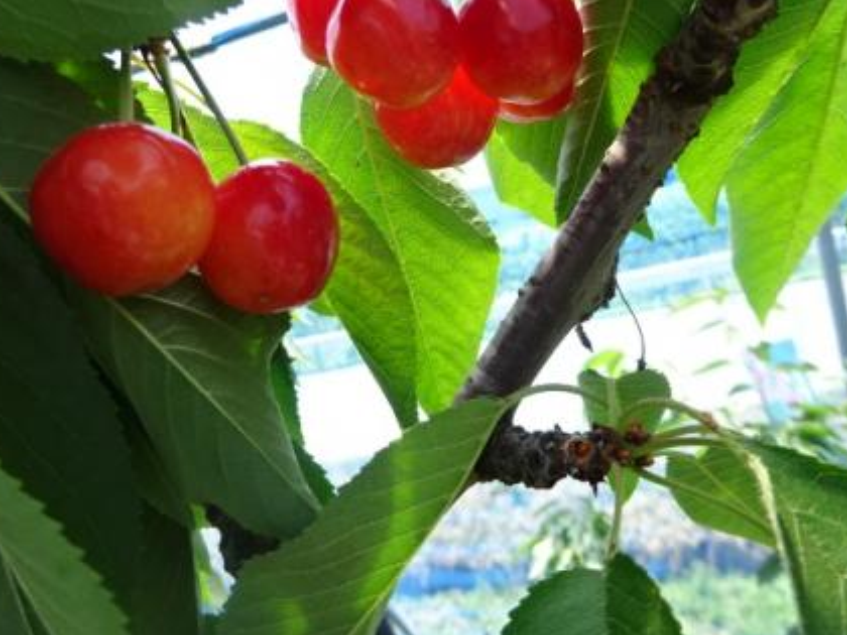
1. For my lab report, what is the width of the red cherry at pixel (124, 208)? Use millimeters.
24 mm, roughly.
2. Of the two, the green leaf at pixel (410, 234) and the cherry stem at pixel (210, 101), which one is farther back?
The green leaf, I'd say.
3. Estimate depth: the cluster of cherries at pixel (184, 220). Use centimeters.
It's about 26.5 cm away.
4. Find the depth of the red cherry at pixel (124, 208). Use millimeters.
261 mm or so.
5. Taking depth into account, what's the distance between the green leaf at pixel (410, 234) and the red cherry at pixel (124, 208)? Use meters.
Approximately 0.096 m.
